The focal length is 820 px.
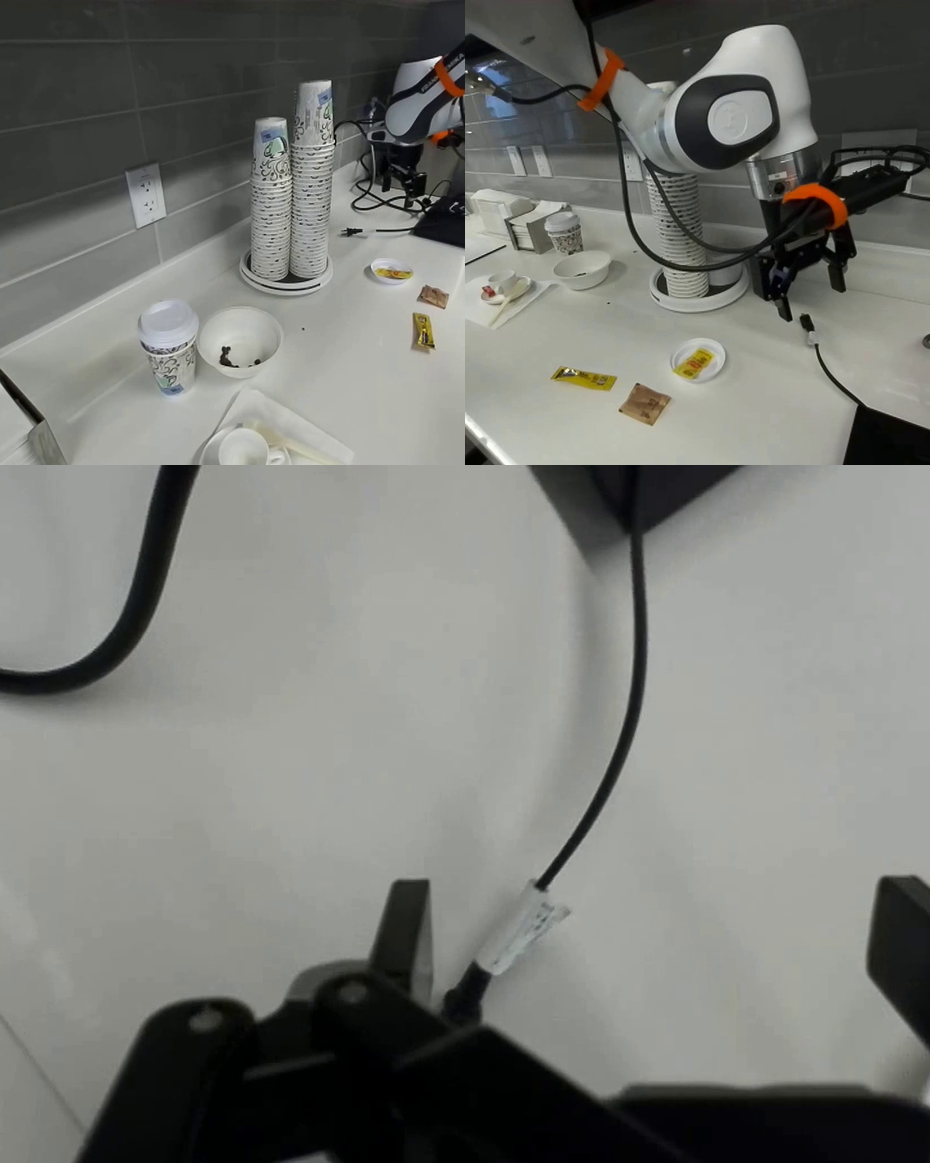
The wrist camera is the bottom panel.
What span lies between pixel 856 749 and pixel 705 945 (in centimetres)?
8.1

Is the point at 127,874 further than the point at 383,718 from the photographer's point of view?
Yes

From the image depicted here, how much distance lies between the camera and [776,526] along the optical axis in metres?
0.249

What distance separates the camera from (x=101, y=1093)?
13.09 inches

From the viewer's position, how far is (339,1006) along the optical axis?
11.0 centimetres

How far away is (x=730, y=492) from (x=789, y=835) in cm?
11.2

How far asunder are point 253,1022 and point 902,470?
24.4 cm

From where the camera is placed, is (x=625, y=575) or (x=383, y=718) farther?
(x=383, y=718)

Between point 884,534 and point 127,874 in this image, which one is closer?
point 884,534

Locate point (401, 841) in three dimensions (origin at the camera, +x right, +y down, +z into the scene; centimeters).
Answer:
(-2.2, 1.0, 29.2)

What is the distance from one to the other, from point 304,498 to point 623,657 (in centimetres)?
11.8

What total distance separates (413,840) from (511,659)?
0.236ft

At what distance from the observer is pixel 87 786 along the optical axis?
1.011 feet

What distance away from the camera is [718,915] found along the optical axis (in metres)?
0.277

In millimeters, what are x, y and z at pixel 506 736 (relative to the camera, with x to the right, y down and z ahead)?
(14, -26, 278)

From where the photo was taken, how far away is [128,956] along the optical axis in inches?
12.59

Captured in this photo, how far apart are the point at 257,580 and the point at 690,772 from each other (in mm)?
160

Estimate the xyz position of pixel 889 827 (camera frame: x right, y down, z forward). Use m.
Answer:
(0.138, 0.004, 0.262)

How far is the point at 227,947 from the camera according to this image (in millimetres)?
312

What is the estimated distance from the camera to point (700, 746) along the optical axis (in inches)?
10.52

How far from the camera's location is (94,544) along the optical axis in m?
0.287

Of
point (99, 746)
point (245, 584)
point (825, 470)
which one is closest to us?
point (825, 470)

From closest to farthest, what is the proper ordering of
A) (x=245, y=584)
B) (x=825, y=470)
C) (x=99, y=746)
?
(x=825, y=470) < (x=245, y=584) < (x=99, y=746)
